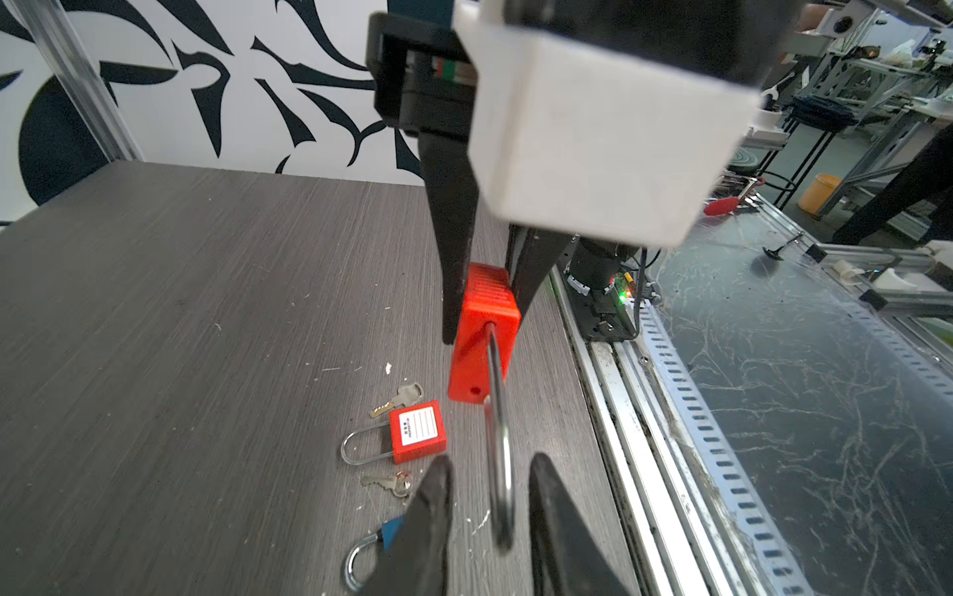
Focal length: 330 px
> Under 2 cm from my fingertips to the lock located at (477,356)? Answer yes or no.
No.
> I need to center on the keys located at (400,398). Shift left or right? Reply in plain English.
Pretty sure it's left.
> How far should the end effector advance along its axis to be level with the keys located at (400,398)? Reply in plain English.
Around 18.7 cm forward.
